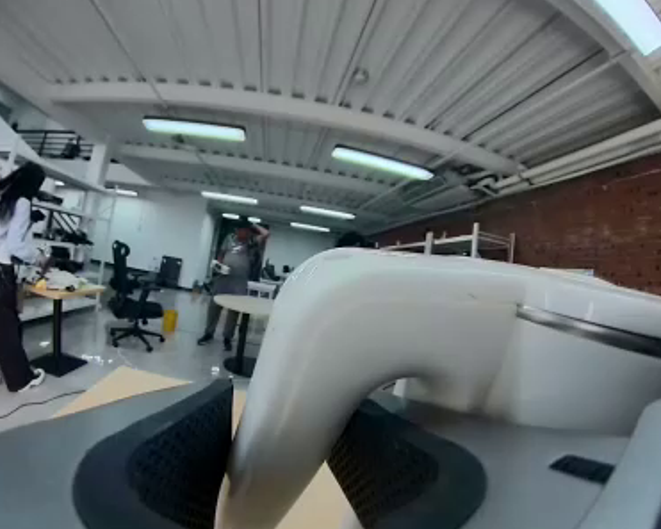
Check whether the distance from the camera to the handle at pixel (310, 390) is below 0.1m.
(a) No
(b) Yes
b
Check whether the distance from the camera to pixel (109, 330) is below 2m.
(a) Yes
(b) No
b
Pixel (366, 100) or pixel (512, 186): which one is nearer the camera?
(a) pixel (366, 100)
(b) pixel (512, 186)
a
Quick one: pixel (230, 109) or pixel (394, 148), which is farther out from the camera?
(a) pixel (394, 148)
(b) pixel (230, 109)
a
